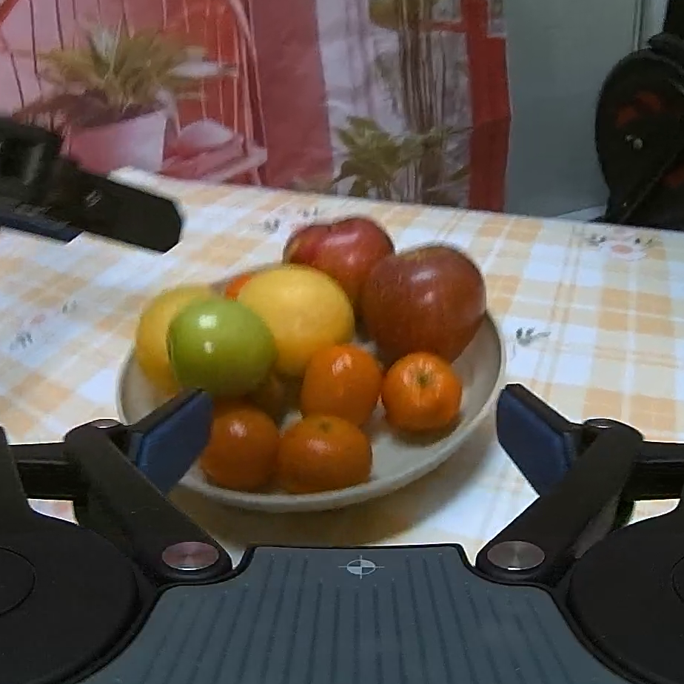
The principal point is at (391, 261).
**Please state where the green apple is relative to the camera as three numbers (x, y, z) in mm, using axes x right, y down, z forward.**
(-54, 33, 219)

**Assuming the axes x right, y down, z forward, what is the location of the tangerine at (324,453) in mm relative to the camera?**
(-12, 73, 206)

